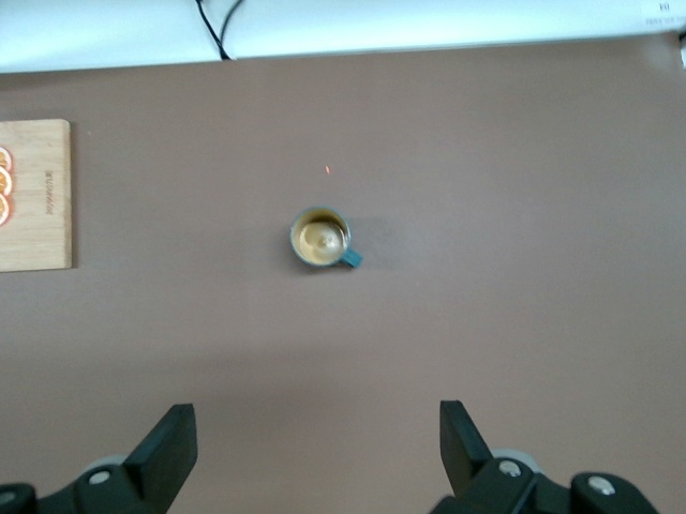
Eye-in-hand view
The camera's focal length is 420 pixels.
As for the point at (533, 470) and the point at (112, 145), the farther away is the point at (112, 145).
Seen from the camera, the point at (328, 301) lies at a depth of 25.6 inches.
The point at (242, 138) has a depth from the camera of 26.2 inches.
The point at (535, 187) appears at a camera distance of 26.0 inches.
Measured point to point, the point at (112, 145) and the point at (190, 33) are 8.7 inches apart.
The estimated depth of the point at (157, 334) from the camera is 25.4 inches.
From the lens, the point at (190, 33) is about 26.3 inches away.
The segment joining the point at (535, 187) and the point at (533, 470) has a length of 25.0 inches.
